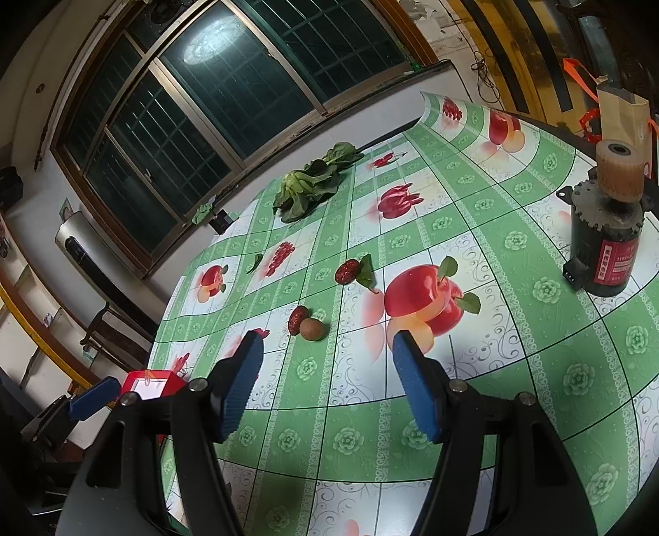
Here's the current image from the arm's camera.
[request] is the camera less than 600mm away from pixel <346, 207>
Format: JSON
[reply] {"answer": true}
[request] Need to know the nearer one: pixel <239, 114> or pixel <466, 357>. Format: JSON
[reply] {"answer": "pixel <466, 357>"}
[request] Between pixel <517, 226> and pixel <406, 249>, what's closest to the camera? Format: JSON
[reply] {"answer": "pixel <517, 226>"}
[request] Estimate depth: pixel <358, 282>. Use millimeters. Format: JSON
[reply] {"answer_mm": 255}
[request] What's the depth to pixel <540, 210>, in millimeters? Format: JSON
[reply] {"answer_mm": 164}
